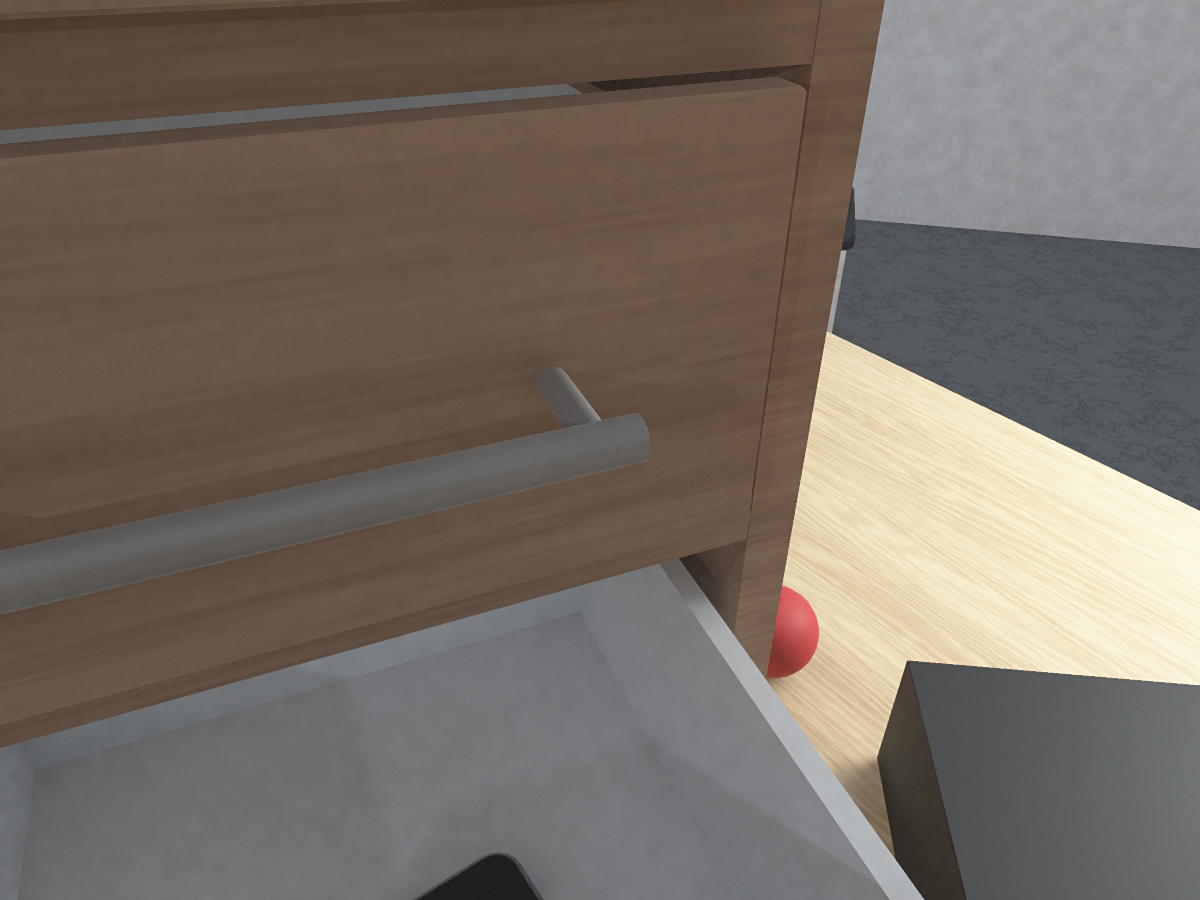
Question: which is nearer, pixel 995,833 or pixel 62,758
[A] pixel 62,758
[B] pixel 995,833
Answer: A

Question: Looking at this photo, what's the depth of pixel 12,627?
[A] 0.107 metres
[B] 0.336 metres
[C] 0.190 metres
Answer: C

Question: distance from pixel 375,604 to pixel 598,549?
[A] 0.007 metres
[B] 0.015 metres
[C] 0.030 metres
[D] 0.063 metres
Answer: D

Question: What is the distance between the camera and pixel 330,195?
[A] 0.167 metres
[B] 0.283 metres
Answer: A

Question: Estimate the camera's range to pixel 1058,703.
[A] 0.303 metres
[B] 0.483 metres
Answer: B

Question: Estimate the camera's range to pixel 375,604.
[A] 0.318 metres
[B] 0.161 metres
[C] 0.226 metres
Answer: C

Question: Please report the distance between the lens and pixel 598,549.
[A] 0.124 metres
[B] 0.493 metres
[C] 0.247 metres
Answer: C

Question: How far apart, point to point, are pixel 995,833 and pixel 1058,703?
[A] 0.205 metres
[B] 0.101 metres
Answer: B

